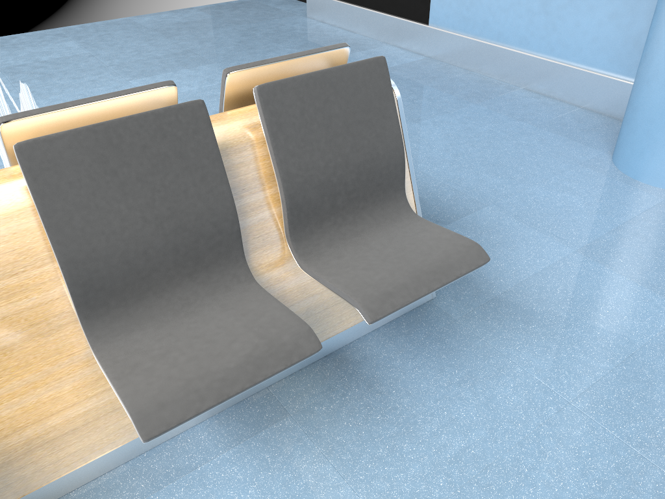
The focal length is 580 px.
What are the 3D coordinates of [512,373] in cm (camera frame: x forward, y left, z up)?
(193, -60, -42)

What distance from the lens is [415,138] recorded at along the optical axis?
3507mm

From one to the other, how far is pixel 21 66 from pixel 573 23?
4.29 m

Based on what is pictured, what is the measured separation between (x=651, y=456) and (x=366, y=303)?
94cm

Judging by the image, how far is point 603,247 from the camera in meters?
2.54

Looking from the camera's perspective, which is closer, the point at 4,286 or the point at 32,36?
the point at 4,286

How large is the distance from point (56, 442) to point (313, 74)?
128 centimetres

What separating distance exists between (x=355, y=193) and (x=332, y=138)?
207mm

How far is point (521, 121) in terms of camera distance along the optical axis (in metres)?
3.71

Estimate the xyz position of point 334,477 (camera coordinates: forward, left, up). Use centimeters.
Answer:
(162, 0, -64)

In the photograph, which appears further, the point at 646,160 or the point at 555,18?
the point at 555,18

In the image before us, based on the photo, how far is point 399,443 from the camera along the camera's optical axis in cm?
171

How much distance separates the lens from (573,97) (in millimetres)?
3920

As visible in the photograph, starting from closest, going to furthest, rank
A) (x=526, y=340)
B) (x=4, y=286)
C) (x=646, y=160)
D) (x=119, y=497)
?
(x=4, y=286)
(x=119, y=497)
(x=526, y=340)
(x=646, y=160)

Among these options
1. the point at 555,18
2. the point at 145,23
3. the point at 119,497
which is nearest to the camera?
the point at 119,497

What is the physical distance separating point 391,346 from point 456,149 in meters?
1.71

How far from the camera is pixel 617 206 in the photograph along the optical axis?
9.25 ft

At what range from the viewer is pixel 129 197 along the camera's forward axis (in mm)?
1499

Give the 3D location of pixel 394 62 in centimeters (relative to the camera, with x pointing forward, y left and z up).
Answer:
(476, -51, 154)

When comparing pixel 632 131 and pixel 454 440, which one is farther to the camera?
pixel 632 131

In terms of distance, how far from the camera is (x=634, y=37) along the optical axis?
11.5 ft

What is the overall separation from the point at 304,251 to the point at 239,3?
18.7 ft

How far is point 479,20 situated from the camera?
437cm
